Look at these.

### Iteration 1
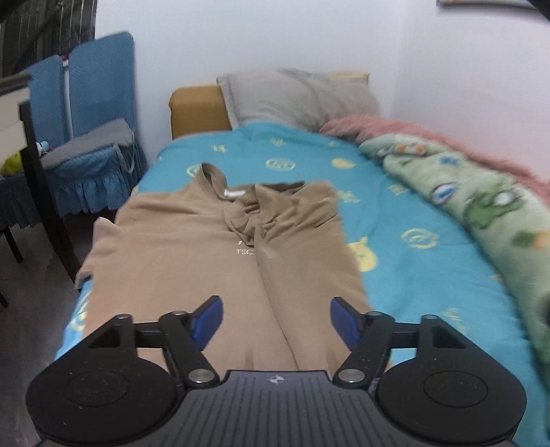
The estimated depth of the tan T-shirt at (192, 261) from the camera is thirteen inches.
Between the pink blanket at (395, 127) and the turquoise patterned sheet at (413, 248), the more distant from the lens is the pink blanket.
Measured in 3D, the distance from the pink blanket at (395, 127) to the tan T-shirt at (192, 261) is thirty inches.
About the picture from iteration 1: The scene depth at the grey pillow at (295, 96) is thirty-five inches.

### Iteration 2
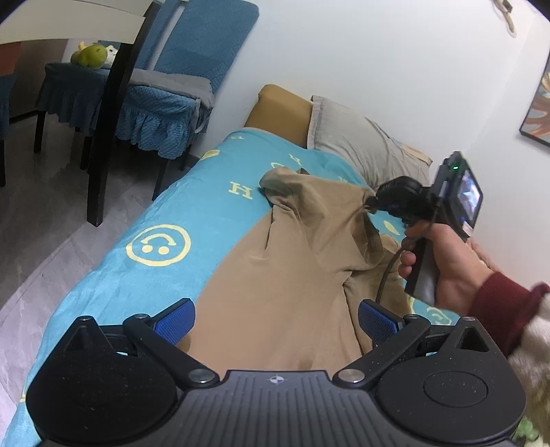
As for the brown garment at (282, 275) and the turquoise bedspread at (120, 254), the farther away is the brown garment.
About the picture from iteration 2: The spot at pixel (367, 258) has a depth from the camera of sixteen inches.
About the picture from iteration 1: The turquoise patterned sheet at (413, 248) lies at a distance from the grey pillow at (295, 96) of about thirty inches.

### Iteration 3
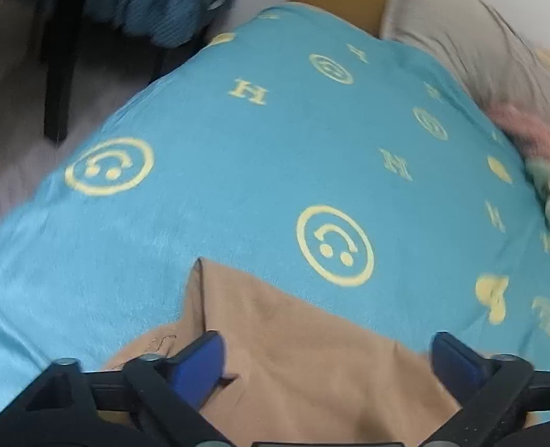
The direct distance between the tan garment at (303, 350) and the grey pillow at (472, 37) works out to thirty-eight inches.
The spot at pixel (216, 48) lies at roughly twenty-one inches from the camera.
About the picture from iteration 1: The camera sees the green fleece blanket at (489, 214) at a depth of sixteen inches.
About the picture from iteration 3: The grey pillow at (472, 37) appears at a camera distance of thirty-three inches.
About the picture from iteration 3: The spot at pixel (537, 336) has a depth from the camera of sixteen inches.
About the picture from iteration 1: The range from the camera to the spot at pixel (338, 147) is thirty-three inches.
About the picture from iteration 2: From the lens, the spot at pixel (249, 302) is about ten inches away.
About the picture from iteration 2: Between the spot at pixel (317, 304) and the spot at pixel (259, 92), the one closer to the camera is the spot at pixel (317, 304).
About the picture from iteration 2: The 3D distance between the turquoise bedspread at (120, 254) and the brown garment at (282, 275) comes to seven inches.
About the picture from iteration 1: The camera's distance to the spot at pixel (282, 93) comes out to thirty-five inches.
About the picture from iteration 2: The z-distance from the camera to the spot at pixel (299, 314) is ten inches.
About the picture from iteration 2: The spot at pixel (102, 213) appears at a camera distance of twenty-eight inches.
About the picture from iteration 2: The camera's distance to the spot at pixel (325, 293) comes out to twelve inches.
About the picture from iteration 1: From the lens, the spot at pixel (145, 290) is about eleven inches away.
